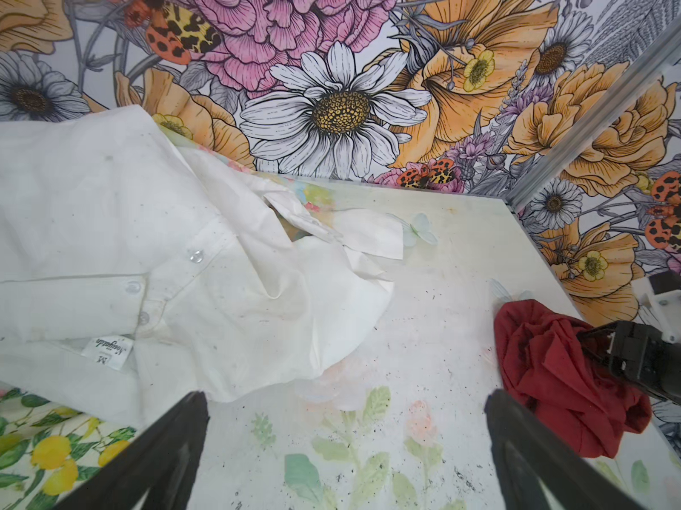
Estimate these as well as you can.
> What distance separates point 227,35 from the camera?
39.2 cm.
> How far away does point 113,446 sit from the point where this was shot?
25.1 cm.
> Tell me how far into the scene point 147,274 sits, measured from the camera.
27.0 cm.
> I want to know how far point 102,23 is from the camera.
35.9 cm.
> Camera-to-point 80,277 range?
24.5 cm.
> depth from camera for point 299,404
35.0 cm.
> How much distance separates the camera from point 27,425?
24.6 cm.
